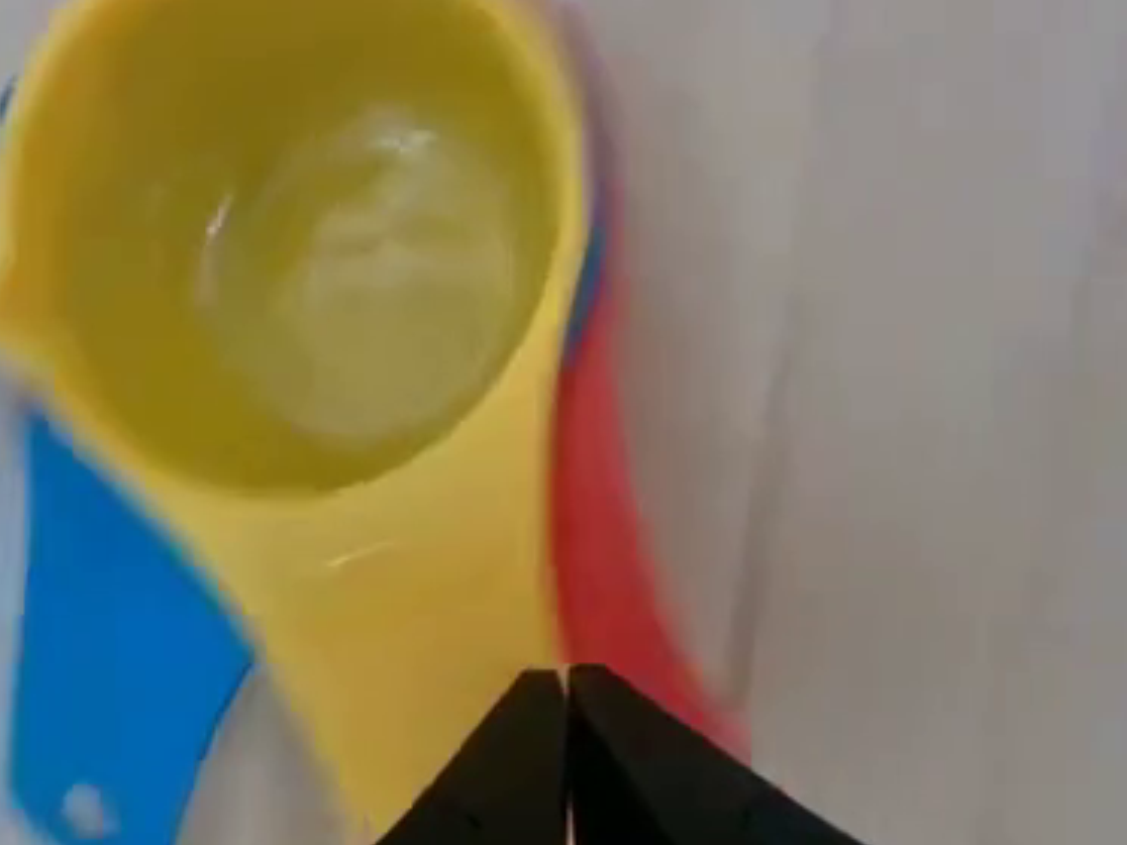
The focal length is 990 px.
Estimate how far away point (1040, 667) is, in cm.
15.5
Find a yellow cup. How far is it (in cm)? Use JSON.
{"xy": [289, 228], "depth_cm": 17.6}
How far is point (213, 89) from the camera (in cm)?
15.7
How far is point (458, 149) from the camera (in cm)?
16.9
